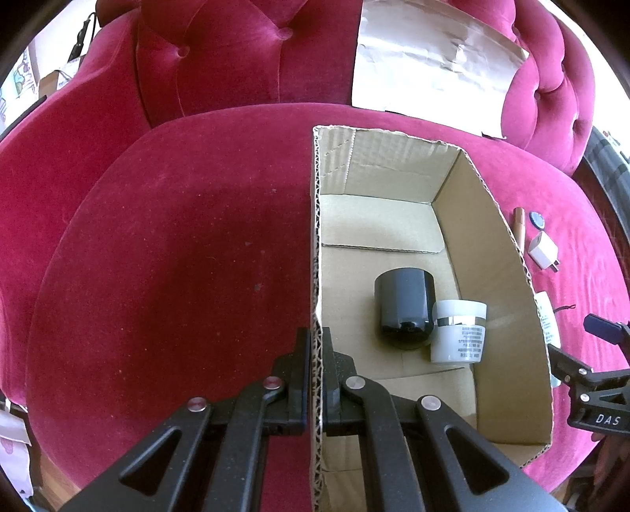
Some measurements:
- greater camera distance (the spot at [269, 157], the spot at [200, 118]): The spot at [200, 118].
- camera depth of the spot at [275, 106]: 31.8 cm.
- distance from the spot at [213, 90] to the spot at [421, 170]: 38.5 cm.
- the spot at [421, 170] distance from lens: 16.8 cm.
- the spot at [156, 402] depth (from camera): 12.0 cm.
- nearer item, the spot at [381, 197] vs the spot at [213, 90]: The spot at [381, 197].
